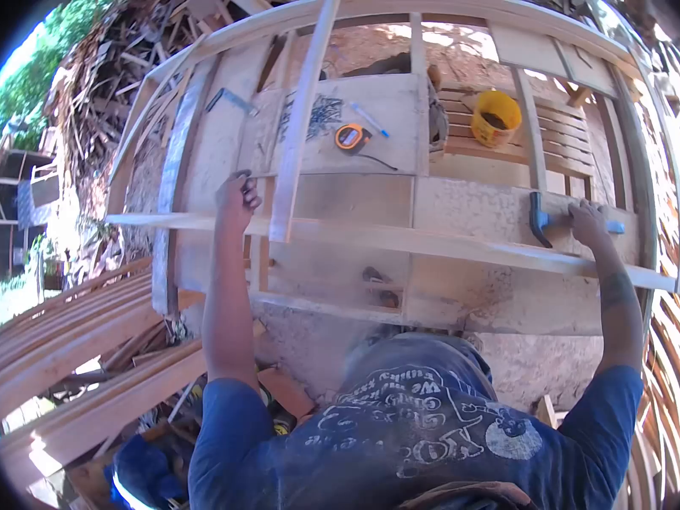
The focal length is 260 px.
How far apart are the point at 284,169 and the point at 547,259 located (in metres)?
0.53

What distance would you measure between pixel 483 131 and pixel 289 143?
0.66m

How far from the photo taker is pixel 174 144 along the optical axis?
0.76m

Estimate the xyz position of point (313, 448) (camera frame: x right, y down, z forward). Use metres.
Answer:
(-0.027, 0.175, 0.188)

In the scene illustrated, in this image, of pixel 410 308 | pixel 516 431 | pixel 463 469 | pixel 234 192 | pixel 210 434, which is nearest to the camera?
pixel 463 469

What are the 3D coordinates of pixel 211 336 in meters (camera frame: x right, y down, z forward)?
(-0.191, 0.117, 0.339)

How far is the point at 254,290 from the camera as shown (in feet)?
2.27

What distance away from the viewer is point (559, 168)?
0.76 metres

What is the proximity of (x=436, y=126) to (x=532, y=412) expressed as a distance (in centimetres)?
173.4

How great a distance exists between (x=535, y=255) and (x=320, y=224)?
1164 mm

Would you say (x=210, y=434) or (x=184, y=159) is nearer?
(x=210, y=434)

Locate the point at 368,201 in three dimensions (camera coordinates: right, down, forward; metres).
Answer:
(0.136, -0.261, 1.261)

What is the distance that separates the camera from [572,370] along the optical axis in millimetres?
1028

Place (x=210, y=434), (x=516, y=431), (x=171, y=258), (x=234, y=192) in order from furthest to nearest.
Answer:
(x=171, y=258)
(x=234, y=192)
(x=210, y=434)
(x=516, y=431)

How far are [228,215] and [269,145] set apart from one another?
372 mm

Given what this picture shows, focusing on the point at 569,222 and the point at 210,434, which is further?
the point at 569,222

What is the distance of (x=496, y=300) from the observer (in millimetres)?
507

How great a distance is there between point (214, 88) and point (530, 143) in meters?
1.06

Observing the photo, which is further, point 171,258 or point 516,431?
point 171,258

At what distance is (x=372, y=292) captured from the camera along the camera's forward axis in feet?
4.39

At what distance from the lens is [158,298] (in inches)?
30.61

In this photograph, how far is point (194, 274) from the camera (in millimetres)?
769

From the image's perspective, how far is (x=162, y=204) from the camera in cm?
77.3
